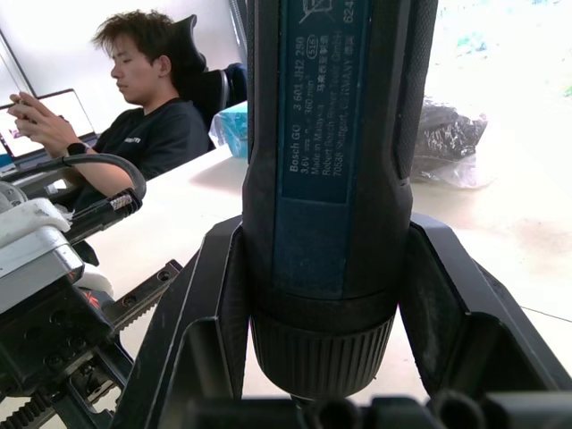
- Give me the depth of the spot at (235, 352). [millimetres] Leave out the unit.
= 69
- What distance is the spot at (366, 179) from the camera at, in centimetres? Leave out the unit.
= 6.4
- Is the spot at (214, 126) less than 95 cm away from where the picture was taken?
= yes
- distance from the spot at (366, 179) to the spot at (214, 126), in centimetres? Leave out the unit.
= 66.8
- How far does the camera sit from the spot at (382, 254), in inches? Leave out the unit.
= 2.8
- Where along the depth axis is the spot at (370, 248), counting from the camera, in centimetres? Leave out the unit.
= 6.9
